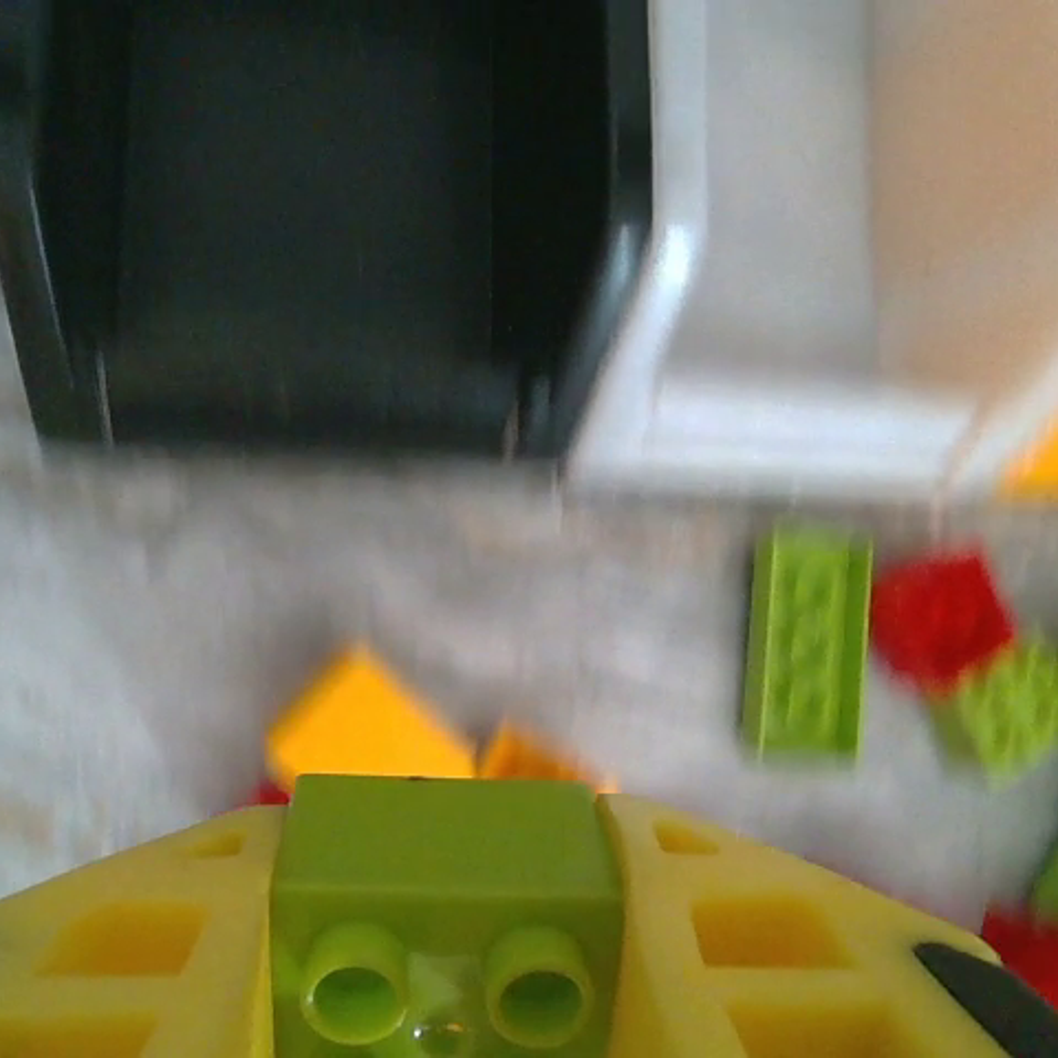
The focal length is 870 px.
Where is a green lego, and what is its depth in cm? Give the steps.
Position in the image: (450, 909)
Edge pixels: (272, 916), (622, 916)
Span in pixels = 622 − 272 = 350 px
Real span ≈ 2.8 cm
Distance = focal length × real span ÷ span in pixels = 870 × 2.8 ÷ 350 = 7.0 cm
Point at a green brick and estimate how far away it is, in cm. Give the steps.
Position in the image: (1015, 710)
Edge pixels: (981, 674), (1037, 761)
Span in pixels = √((1037 − 981)² + (761 − 674)²) = 103 px
Real span ≈ 3.0 cm
Distance = focal length × real span ÷ span in pixels = 870 × 3.0 ÷ 103 = 25.3 cm
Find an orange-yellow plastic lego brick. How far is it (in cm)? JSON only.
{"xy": [358, 721], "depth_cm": 19.6}
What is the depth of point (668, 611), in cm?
24.6
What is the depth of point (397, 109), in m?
0.236
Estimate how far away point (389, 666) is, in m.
0.230
